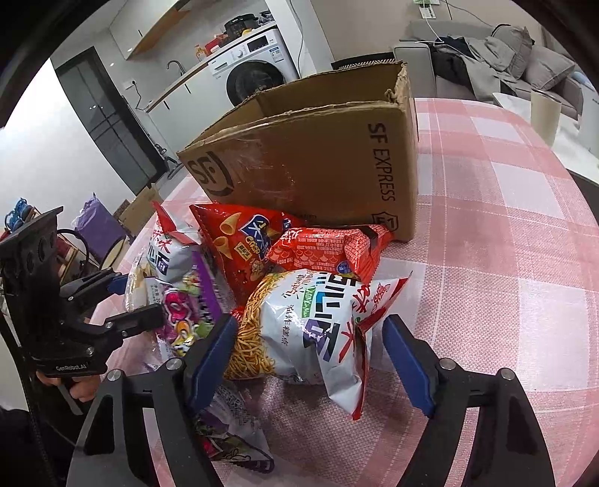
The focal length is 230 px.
Query: Distance, the red-orange pack near (326, 247) to the white noodle-snack bag near (307, 318)? A rough figure will do. Answer in a sentence.
Result: It comes to 5 centimetres.
Query: Which one is closer up, the spot at pixel (447, 295) or the white noodle-snack bag near (307, 318)? Answer in a sentence.
Result: That's the white noodle-snack bag near (307, 318).
Query: is the red-orange pack near (326, 247) further away than 10 centimetres from cam
Write 1 for yes and 0 for no.
Result: 1
